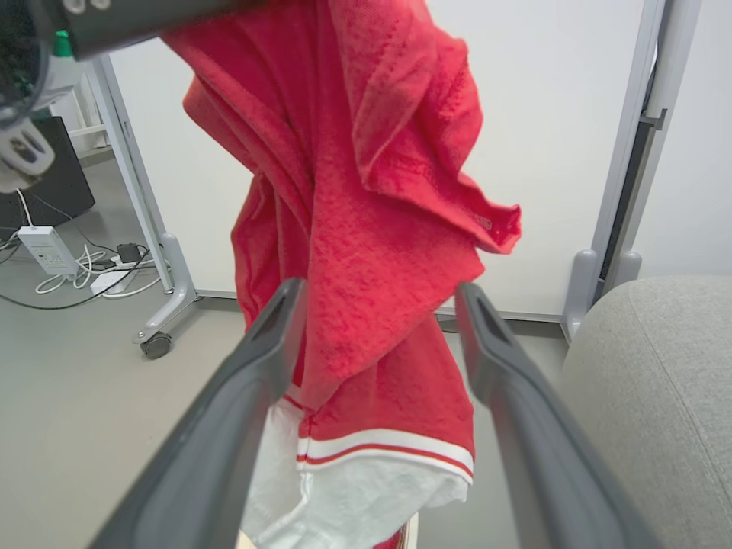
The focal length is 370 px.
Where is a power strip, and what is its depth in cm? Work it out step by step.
Location: (42, 241)
Opposite edges: (31, 226), (68, 275)
Apparent size = √((68 − 31)² + (275 − 226)²) = 61 px
Actual size ≈ 19.0 cm
Distance = focal length × actual size ÷ apparent size = 370 × 19.0 ÷ 61 = 115.2 cm
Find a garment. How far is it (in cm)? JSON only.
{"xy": [334, 94], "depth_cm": 11.7}
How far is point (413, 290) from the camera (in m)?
0.133
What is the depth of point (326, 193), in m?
0.123
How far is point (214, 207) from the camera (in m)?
0.846
